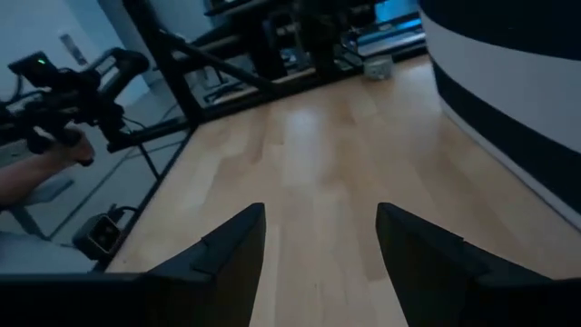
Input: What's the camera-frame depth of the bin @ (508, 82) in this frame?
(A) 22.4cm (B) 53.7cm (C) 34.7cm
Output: A
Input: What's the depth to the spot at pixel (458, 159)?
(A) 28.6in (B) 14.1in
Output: B
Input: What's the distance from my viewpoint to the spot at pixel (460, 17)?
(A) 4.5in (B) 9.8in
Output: B
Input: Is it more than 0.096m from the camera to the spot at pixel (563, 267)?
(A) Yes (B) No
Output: A
